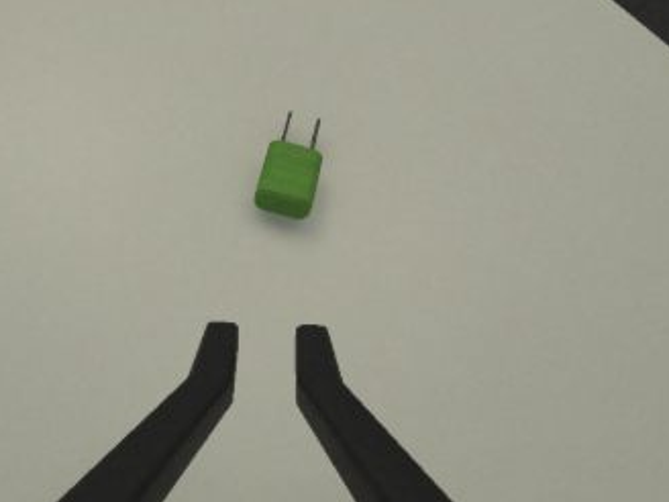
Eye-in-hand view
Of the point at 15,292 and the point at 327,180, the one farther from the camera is the point at 327,180.
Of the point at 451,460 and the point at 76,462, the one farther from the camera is the point at 451,460.
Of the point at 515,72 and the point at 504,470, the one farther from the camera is the point at 515,72.
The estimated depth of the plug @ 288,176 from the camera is 21.3 cm.
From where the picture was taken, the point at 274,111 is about 24.3 cm away.
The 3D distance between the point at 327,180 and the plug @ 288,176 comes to 2.7 cm.
